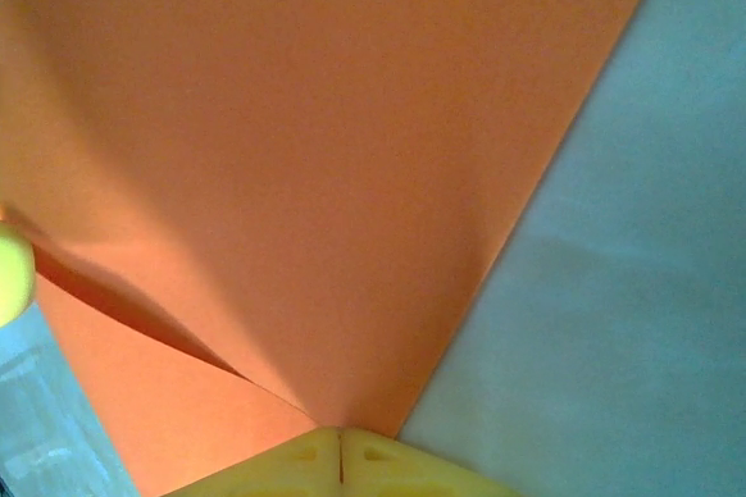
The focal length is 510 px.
Q: the depth at the orange paper at (277,156)? Use inches. Digits only.
A: 3.3
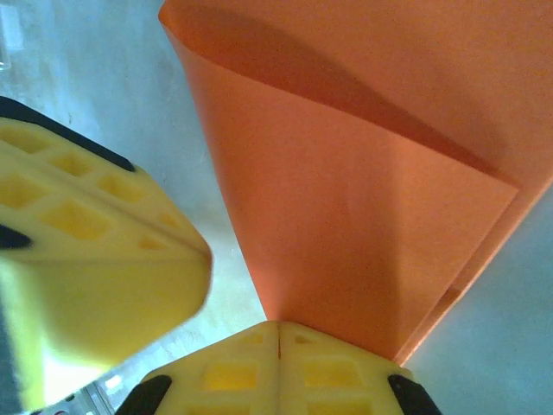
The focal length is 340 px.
Q: the depth at the orange paper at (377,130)? Use inches. Digits only.
A: 2.4
